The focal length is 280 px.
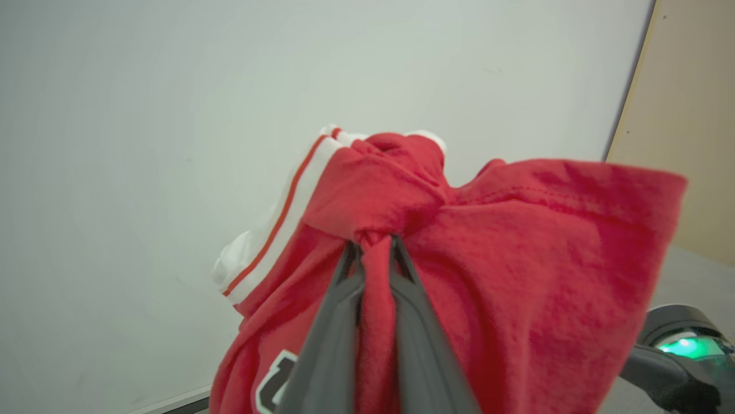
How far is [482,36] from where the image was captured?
0.742m

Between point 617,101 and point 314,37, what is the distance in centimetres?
150.6

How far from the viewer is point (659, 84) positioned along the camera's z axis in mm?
1049

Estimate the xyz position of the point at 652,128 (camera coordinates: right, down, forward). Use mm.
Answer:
(1163, -373, 1094)

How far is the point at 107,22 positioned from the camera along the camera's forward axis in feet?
1.234

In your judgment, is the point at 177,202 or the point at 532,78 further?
the point at 532,78

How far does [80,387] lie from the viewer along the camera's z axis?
507 millimetres

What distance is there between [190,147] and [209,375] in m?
0.520

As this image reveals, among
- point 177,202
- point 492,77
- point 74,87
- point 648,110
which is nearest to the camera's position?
point 74,87

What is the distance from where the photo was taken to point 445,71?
72.0 cm

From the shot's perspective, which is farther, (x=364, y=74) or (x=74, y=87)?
(x=364, y=74)

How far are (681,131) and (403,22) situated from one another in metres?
1.210

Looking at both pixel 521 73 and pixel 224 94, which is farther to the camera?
pixel 521 73

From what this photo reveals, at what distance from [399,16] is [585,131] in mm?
1089

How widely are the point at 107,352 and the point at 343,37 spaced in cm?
77.5

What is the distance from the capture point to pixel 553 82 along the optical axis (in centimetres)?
97.0

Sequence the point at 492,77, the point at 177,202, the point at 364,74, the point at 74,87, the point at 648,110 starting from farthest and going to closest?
1. the point at 648,110
2. the point at 492,77
3. the point at 364,74
4. the point at 177,202
5. the point at 74,87

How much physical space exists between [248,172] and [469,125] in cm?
63.1

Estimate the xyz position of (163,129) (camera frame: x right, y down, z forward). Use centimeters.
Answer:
(-34.3, -15.0, 45.7)

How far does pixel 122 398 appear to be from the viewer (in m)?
0.558

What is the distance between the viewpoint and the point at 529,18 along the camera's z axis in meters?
0.808

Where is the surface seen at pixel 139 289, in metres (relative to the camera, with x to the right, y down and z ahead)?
(-0.433, 0.132, 0.513)

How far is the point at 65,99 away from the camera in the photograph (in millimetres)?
380
